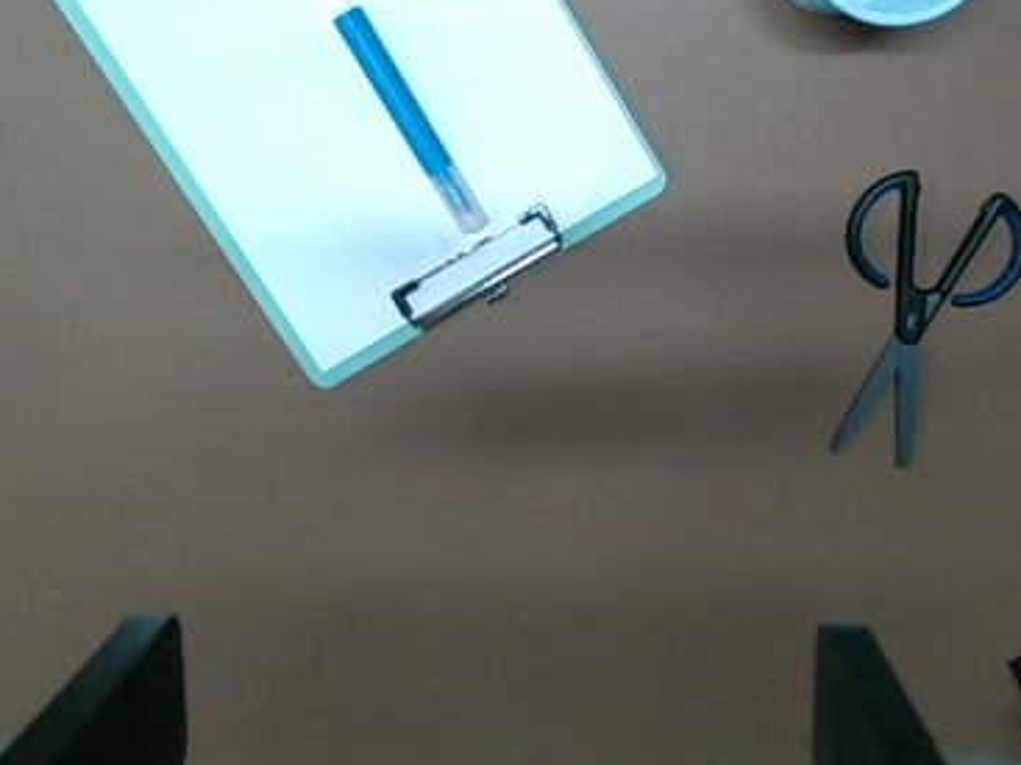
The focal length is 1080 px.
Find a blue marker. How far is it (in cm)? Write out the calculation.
Position in the image: (360, 34)
Endpoints: (346, 13), (477, 230)
Size in pixels = √((477 - 346)² + (230 - 13)²) = 253 px
Physical size ≈ 12.8 cm
Depth = focal length × physical size / size in pixels = 1080 × 12.8 / 253 = 54.6 cm
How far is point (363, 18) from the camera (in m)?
0.535
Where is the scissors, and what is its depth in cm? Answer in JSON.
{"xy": [916, 304], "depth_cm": 57.8}
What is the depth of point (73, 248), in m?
0.573
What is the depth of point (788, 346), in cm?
58.6
